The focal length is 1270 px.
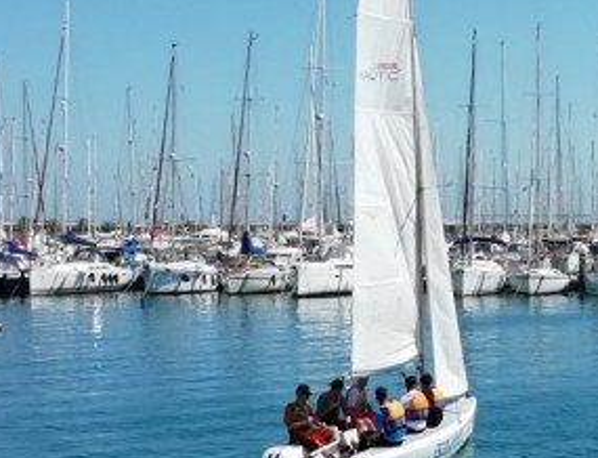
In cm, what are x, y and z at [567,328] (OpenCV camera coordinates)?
(1398, 520, 6551)

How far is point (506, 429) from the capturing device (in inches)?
1335

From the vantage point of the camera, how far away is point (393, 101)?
27737 mm

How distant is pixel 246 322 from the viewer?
6927cm

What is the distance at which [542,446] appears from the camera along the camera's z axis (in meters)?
31.4

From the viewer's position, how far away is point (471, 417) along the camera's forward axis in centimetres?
3000

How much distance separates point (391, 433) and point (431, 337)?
388 cm

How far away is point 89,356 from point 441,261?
26959 millimetres

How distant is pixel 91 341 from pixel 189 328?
24.1 ft

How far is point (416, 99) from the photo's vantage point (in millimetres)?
28443

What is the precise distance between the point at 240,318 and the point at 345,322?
650 cm

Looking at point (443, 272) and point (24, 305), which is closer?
point (443, 272)

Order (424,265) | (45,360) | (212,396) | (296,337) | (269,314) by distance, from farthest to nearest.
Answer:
(269,314), (296,337), (45,360), (212,396), (424,265)

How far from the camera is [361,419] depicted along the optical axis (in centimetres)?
2640

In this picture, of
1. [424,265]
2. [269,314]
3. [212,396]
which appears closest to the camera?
[424,265]

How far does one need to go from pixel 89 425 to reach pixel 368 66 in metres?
13.9

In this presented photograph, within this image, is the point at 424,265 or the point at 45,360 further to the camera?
the point at 45,360

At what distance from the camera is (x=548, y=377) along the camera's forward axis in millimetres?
45694

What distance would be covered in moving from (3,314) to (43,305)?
5.73 m

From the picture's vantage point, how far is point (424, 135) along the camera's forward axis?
2888cm

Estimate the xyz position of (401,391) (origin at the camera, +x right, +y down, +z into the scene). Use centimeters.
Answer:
(329, 521, 4068)

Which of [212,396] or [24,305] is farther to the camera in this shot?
[24,305]

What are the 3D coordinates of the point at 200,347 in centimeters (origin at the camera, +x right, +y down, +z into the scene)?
(-430, 520, 5638)
